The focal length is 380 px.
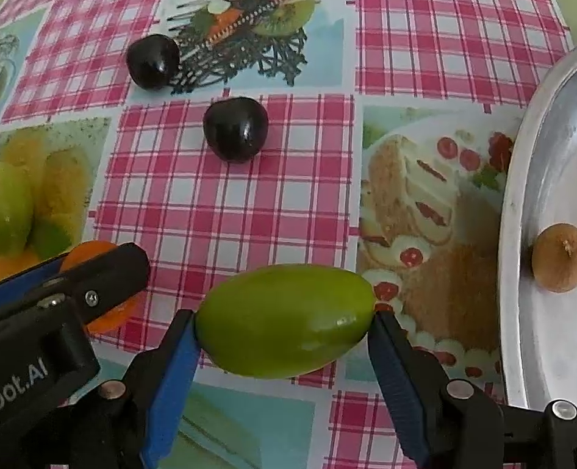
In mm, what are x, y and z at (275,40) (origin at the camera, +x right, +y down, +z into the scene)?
(-6, -100, 175)

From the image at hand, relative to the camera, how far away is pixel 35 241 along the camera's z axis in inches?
6.94

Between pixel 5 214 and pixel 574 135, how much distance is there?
0.918 ft

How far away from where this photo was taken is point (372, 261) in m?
0.143

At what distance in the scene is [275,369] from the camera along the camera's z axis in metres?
0.108

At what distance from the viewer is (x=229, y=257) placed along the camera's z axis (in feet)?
0.505

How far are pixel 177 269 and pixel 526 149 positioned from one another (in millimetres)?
146

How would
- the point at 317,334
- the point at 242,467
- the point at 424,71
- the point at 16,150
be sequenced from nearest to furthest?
the point at 317,334 < the point at 242,467 < the point at 424,71 < the point at 16,150

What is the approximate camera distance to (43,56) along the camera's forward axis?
0.215 meters

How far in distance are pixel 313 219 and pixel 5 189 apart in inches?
6.31

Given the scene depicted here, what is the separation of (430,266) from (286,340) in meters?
0.067

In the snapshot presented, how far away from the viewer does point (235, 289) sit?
0.114m

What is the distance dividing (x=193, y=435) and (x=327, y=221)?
107 mm

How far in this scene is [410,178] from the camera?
0.481 feet

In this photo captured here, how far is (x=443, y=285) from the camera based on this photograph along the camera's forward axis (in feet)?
0.444

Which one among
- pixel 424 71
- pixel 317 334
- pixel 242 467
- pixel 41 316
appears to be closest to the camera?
pixel 41 316

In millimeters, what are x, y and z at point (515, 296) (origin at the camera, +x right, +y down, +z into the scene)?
(70, 19, 99)

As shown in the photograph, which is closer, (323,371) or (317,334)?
(317,334)

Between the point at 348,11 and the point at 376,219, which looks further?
the point at 348,11

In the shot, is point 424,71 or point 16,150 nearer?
point 424,71

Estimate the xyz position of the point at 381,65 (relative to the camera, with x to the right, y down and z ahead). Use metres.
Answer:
(0.044, -0.079, 0.160)

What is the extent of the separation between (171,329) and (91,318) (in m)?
0.027

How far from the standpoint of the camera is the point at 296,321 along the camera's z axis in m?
0.106
